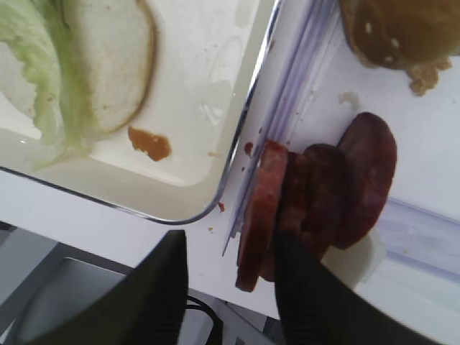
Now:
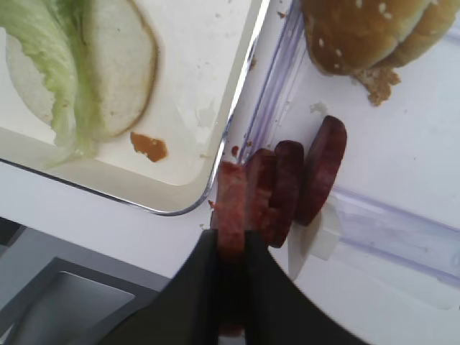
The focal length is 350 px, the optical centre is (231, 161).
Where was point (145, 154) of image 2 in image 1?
[145, 152]
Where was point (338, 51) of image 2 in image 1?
[395, 41]
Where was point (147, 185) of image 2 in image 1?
[149, 187]
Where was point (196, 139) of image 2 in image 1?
[204, 135]
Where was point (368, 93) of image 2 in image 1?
[410, 80]
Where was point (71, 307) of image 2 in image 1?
[79, 295]
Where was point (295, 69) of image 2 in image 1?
[322, 52]
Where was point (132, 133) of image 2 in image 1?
[130, 128]
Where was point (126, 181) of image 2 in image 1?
[126, 183]
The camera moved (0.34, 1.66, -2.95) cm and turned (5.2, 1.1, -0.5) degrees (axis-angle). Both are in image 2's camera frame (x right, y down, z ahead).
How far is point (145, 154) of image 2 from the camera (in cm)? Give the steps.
Match in image 1: (145, 152)
Lens distortion: small
Corrected for the turn = (145, 152) rotated by (-5.2, -1.1, 0.5) degrees = (138, 183)
Disparity in y = 183 − 154 = 29 px
Pixels from centre = 183 − 161 = 22 px
Depth = (focal length × move down − pixels from centre × move ahead) / disparity = (350 × 1.66 − 22 × (-2.95)) / 29 = (581 − (-64.9)) / 29 = 645.9 / 29 = 22.3 cm
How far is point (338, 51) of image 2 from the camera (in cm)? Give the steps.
Match in image 1: (395, 41)
Lens distortion: small
Corrected for the turn = (395, 41) rotated by (-5.2, -1.1, 0.5) degrees = (384, 78)
Disparity in x = 384 − 338 = 46 px
Pixels from centre = 384 − 231 = 153 px
Depth = (focal length × move right − pixels from centre × move ahead) / disparity = (350 × 0.34 − 153 × (-2.95)) / 46 = (119 − (-451.35)) / 46 = 570.35 / 46 = 12.4 cm
